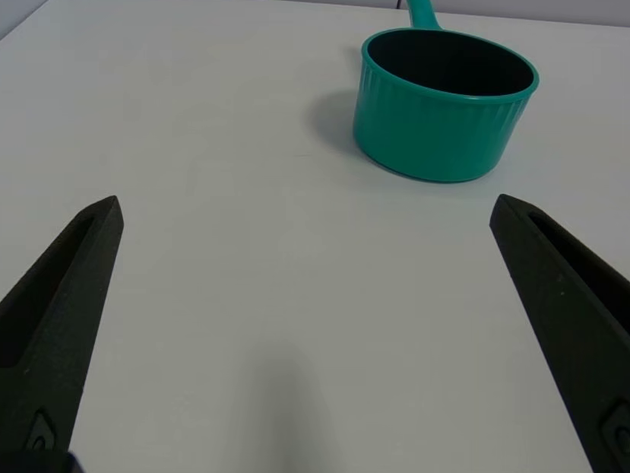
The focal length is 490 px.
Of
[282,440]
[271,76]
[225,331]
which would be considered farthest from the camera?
[271,76]

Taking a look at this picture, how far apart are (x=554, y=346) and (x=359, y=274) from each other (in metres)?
0.163

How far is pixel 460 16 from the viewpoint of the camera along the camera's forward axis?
0.614 metres

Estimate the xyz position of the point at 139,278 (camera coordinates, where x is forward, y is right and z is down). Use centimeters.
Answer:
(23.8, -8.8, 2.1)

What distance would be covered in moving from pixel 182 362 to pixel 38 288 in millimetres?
130

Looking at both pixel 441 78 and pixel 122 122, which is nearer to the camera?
pixel 122 122

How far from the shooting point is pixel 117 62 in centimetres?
41.9

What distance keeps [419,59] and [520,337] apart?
0.227m

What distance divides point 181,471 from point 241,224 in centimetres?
13.8

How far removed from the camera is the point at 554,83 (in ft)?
1.576

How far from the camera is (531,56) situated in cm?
52.9

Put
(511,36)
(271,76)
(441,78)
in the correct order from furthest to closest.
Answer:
(511,36)
(271,76)
(441,78)

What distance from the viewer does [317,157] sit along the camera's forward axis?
0.338 meters

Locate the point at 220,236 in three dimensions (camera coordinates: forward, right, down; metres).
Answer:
(0.268, -0.053, 0.000)

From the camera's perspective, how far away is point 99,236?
0.100 m

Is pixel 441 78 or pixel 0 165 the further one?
pixel 441 78

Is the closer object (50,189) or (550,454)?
(550,454)

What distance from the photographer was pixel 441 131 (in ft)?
0.989

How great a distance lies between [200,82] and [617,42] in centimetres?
49.0

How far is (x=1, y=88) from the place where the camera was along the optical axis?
36.6cm

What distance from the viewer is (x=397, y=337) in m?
0.231

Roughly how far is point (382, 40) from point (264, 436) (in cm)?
27.8

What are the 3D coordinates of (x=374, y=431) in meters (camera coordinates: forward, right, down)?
(0.195, 0.023, 0.077)
